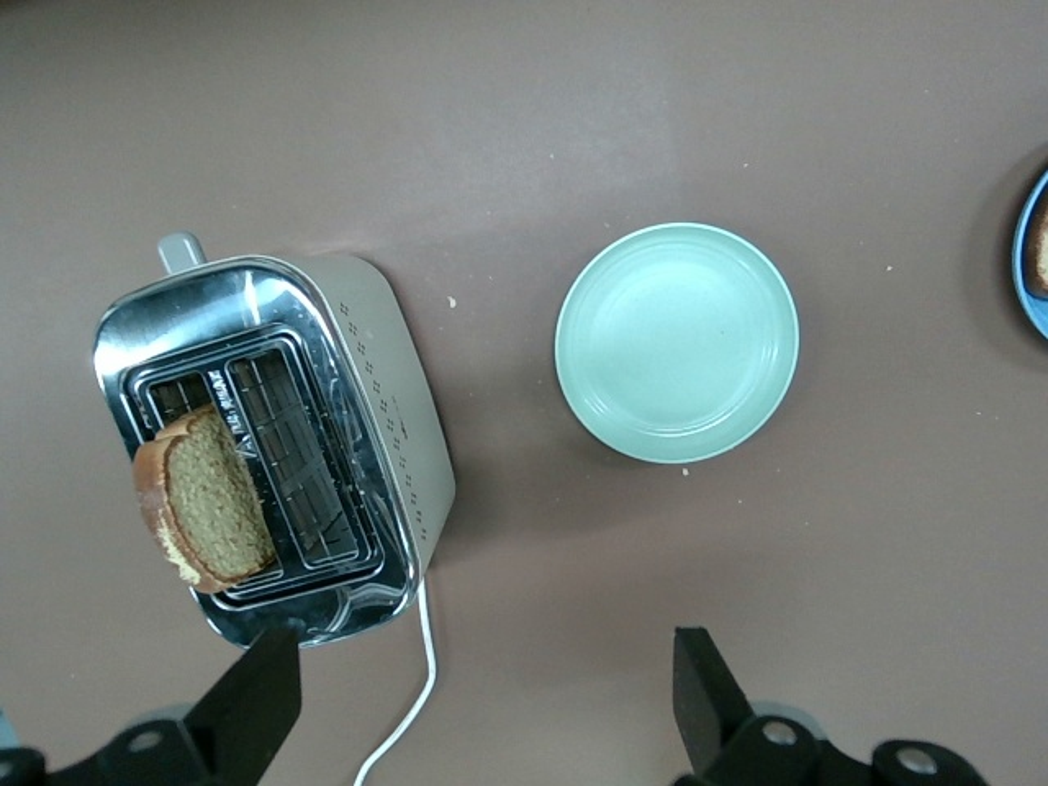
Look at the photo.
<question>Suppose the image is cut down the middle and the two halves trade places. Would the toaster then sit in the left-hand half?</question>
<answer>no</answer>
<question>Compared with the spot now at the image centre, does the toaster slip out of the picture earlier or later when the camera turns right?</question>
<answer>earlier</answer>
